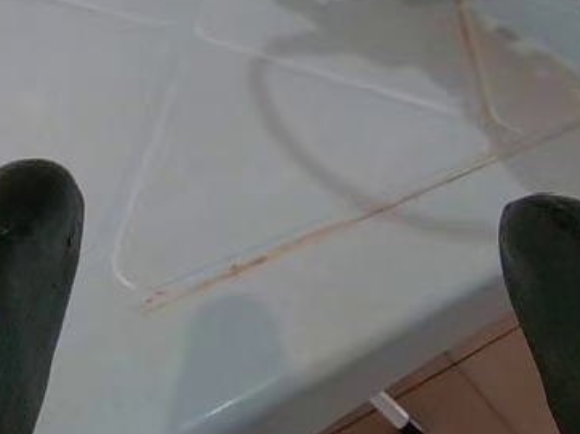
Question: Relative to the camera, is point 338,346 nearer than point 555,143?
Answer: yes

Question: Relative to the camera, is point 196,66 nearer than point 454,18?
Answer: yes

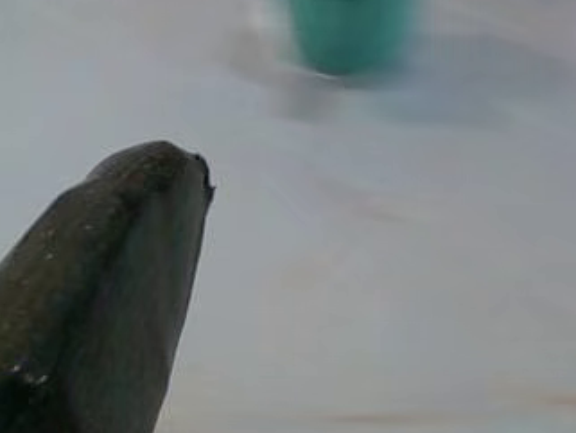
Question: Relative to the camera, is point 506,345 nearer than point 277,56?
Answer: yes

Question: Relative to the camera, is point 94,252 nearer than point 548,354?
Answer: yes

